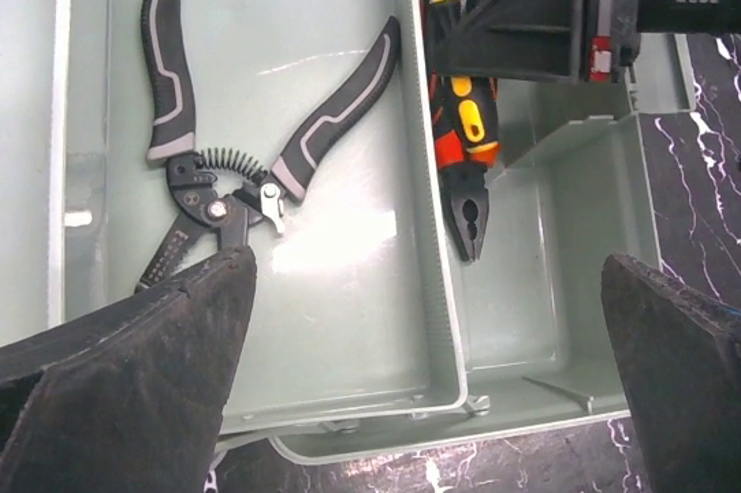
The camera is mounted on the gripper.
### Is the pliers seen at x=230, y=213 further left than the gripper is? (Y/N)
Y

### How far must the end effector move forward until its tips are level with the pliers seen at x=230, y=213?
2.9 inches more.

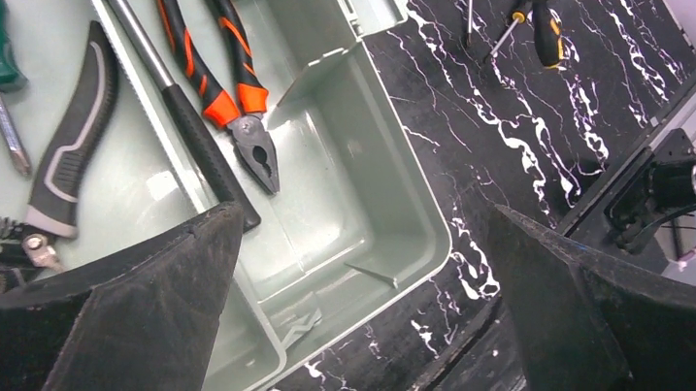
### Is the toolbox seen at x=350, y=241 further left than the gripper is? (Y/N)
Y

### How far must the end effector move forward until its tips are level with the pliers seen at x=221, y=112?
6.2 inches more.

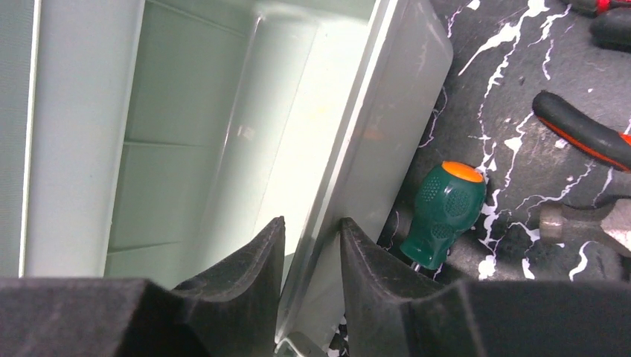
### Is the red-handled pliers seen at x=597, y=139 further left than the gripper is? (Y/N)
N

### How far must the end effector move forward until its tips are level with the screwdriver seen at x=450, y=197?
0.7 inches more.

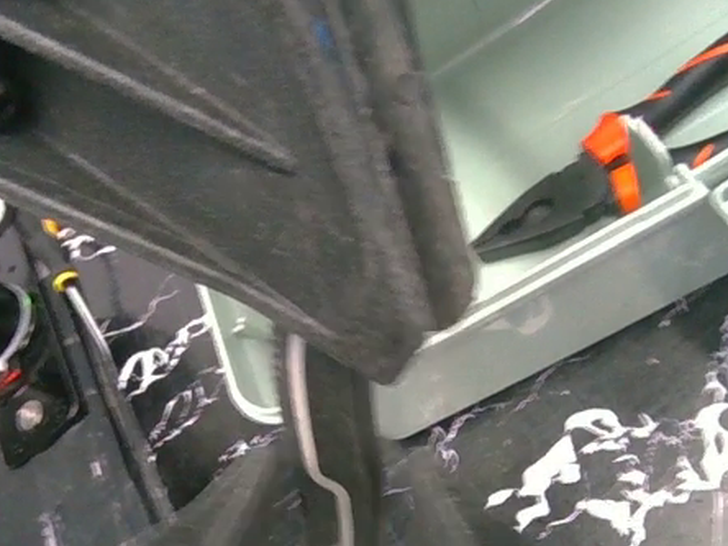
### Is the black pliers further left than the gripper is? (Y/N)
N

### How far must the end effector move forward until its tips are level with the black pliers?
7.1 inches more.

